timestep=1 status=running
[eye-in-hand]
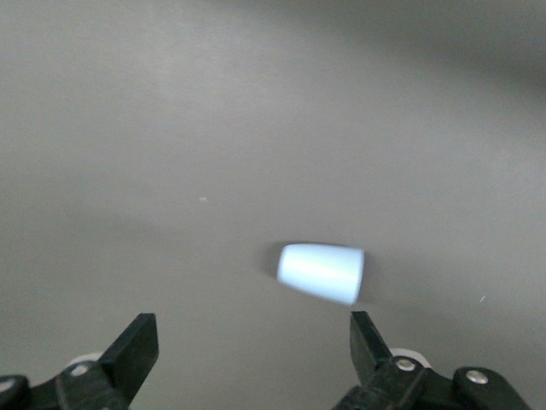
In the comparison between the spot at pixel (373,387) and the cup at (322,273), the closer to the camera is the spot at pixel (373,387).
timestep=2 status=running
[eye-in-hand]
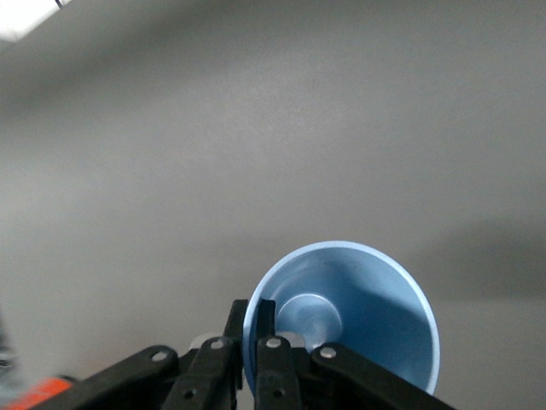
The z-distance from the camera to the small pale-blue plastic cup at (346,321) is 21.2 centimetres.
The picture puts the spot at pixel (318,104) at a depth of 40.2 centimetres.
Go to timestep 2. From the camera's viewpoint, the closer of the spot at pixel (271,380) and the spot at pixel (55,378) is the spot at pixel (271,380).
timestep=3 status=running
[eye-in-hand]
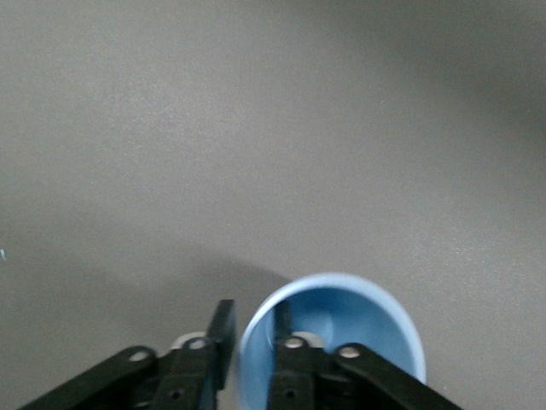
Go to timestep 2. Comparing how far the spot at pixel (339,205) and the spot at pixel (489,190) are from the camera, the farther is the spot at pixel (339,205).
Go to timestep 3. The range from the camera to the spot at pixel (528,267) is 24.9 centimetres.
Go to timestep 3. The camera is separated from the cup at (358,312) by 20.3 centimetres.
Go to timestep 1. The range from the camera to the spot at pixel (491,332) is 49.3 centimetres.
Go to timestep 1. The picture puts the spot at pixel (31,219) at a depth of 54.3 centimetres.
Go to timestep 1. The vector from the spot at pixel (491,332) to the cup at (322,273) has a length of 28.4 centimetres.
